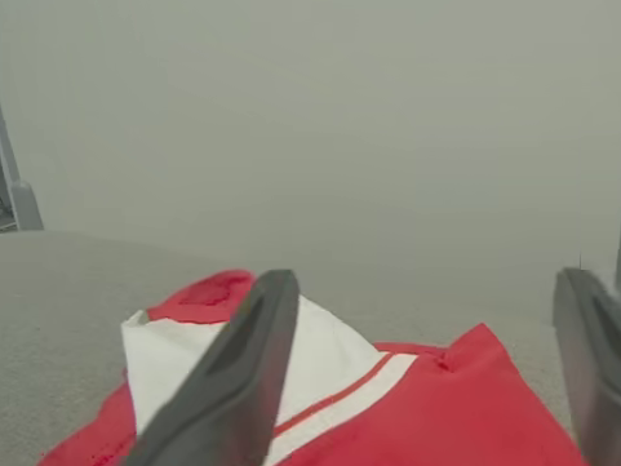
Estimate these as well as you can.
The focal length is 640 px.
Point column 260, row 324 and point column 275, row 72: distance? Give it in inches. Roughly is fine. ~29 inches
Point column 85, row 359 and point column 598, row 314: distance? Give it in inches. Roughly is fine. ~13 inches
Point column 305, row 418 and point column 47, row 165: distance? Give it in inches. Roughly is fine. ~37 inches
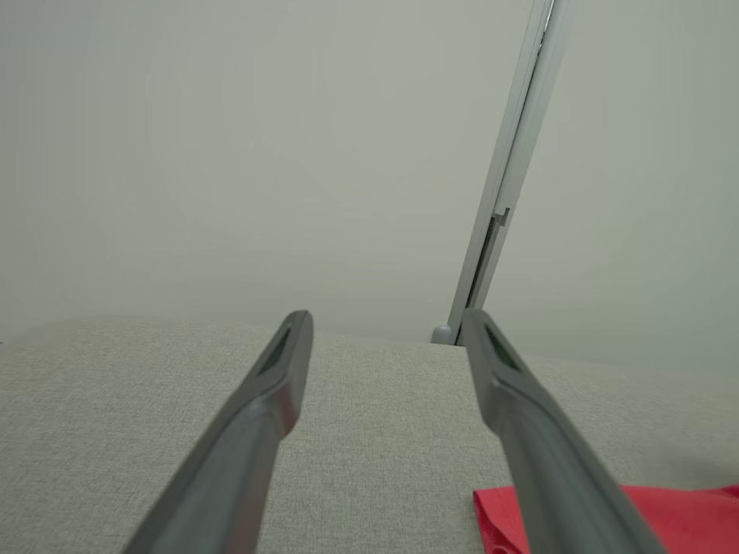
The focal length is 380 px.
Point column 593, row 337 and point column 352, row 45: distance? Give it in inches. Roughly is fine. ~30 inches
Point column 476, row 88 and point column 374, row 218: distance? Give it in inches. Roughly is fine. ~11 inches
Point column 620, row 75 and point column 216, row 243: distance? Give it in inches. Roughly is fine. ~31 inches
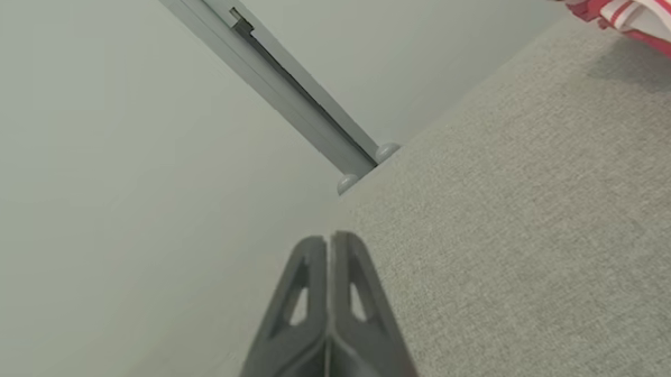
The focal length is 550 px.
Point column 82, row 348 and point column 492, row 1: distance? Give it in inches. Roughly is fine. ~33 inches
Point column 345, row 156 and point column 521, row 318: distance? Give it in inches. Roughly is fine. ~22 inches
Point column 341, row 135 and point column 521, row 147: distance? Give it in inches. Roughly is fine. ~19 inches
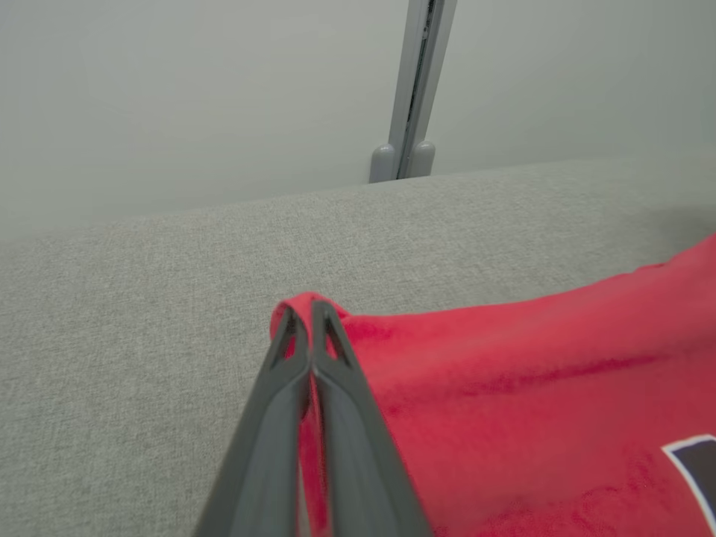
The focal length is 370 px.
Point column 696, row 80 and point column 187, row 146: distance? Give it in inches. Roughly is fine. ~36 inches
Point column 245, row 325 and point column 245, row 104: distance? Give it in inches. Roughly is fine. ~17 inches
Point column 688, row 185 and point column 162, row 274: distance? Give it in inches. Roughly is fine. ~17 inches
